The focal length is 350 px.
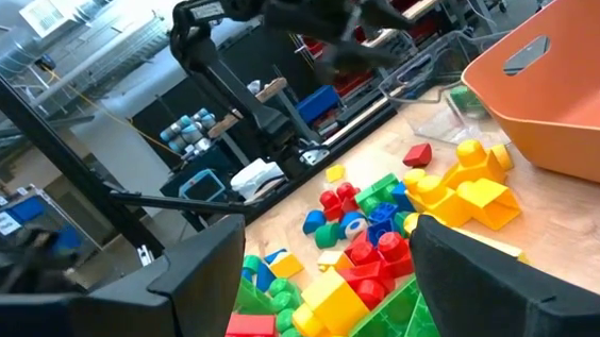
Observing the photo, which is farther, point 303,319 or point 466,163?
point 466,163

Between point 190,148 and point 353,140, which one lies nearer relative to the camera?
point 353,140

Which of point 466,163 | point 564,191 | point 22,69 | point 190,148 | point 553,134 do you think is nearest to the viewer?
point 553,134

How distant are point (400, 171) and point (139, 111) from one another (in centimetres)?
451.6

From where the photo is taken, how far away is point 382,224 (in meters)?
0.407

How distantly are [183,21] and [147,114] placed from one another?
13.195 feet

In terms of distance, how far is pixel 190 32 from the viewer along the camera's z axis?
0.683 meters

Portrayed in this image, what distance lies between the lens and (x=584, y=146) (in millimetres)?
259

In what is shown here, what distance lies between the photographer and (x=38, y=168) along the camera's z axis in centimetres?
403.5

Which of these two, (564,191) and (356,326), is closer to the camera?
(356,326)

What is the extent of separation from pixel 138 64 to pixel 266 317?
4770mm

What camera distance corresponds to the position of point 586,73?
0.374 m

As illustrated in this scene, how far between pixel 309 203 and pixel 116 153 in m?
4.458

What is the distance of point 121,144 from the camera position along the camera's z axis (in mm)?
4416

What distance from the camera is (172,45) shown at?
69.8cm

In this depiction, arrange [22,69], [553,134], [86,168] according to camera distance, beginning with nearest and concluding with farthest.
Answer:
[553,134] → [86,168] → [22,69]

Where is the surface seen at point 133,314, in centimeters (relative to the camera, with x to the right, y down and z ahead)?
(-2.2, 2.0, 4.6)

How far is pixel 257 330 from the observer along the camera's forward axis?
34.8 cm

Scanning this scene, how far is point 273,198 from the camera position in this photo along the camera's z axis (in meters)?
0.777

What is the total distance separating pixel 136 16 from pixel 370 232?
4229 mm

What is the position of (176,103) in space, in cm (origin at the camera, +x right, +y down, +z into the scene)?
(-155.0, -81.2, 428.8)

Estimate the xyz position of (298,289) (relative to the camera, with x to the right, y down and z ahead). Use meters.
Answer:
(-0.002, 0.148, 0.420)

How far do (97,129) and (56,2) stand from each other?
167.0 cm
